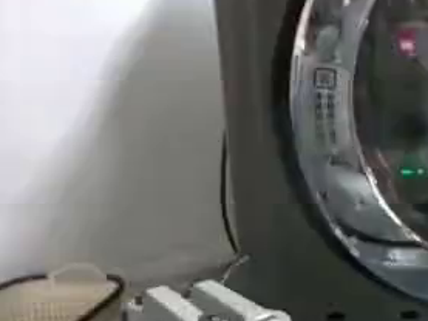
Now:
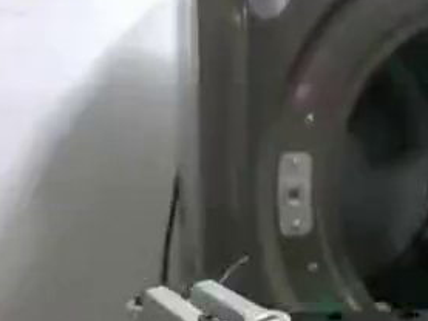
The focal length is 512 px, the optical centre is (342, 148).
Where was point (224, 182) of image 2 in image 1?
[243, 98]
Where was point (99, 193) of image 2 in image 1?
[163, 118]
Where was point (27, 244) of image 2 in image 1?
[107, 164]
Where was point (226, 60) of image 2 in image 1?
out of view
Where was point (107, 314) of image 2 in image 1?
[179, 222]
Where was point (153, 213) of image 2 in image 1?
[211, 135]
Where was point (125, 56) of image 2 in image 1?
out of view
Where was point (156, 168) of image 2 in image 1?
[210, 95]
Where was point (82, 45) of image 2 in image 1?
out of view
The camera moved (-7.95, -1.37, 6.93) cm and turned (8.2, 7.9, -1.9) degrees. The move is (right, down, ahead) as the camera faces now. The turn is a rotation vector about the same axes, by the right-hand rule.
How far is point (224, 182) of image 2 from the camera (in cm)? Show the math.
Match in image 1: (243, 98)
Lens distortion: small
Corrected for the turn = (243, 98) rotated by (-8.2, -7.9, 1.9) degrees = (168, 167)
Shift in x = 168 − 224 = -56 px
Pixels from centre = 168 − 342 = -174 px
Depth = (focal length × move right − pixels from centre × move ahead) / shift = (512 × (-7.95) − (-174) × 6.93) / (-56) = (-4070.4 − (-1205.82)) / (-56) = -2864.58 / (-56) = 51.2 cm
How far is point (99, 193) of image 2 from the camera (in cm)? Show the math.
Match in image 1: (163, 118)
Lens distortion: small
Corrected for the turn = (163, 118) rotated by (-8.2, -7.9, 1.9) degrees = (79, 184)
Shift in x = 79 − 99 = -20 px
Pixels from centre = 79 − 342 = -263 px
Depth = (focal length × move right − pixels from centre × move ahead) / shift = (512 × (-7.95) − (-263) × 6.93) / (-20) = (-4070.4 − (-1822.59)) / (-20) = -2247.81 / (-20) = 112.4 cm
